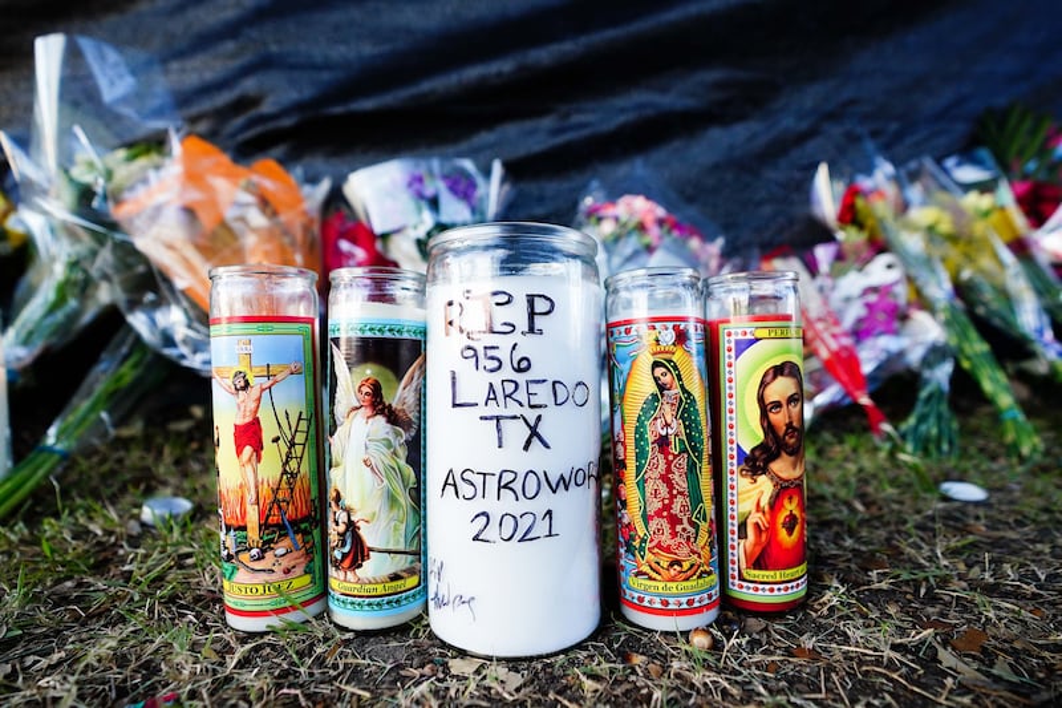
Sanity check: how long is the glass prayer candle located at x=514, y=439 really? In cm, please. Reply in plain English.
Roughly 23.9 centimetres at its longest.
Please tell me the depth of the glass prayer candle located at x=514, y=439 as seen from the camera. In cm, please. Reply in plain English.
38.7 centimetres.
The glass prayer candle located at x=514, y=439 less wide than 19 centimetres?
yes
How far is the flower bouquet located at x=936, y=296 from me, looking through this camera? In cm, please. Reply in plain English.
Roughly 78.6 centimetres.
